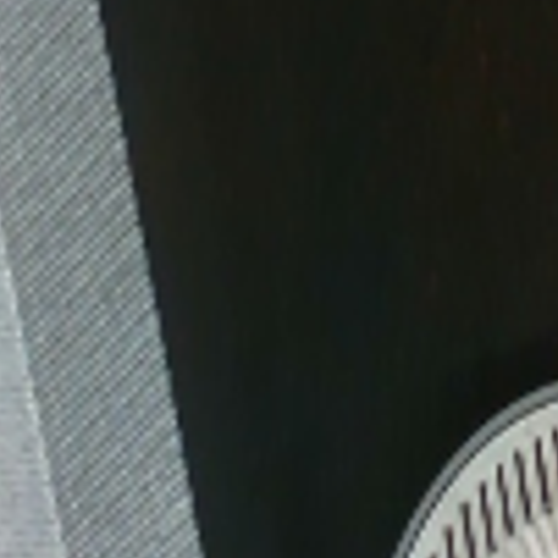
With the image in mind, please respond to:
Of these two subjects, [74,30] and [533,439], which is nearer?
[533,439]

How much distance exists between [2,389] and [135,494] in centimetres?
4.6

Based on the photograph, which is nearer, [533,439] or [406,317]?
[533,439]

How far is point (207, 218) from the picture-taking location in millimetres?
413

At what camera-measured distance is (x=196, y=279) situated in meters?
0.414

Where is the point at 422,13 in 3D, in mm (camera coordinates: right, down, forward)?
(43, -53, 406)

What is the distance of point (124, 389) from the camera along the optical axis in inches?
16.44

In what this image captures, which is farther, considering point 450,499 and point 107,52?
point 107,52

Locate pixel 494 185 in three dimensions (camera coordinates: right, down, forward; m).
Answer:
(0.065, -0.019, 0.406)

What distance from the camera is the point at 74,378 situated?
419 millimetres

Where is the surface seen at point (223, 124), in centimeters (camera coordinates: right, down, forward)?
(-1.7, -3.1, 41.1)

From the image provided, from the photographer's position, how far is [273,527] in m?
0.415

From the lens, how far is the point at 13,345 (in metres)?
0.420

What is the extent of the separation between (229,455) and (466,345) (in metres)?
0.076

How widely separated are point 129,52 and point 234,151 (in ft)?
0.124

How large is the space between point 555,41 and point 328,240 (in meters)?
0.078

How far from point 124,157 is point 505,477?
131 millimetres

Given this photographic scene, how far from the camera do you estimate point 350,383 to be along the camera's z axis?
1.351ft

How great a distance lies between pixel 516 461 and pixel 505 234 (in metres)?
0.048

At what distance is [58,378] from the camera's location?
0.419 metres

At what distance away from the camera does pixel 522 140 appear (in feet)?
1.329
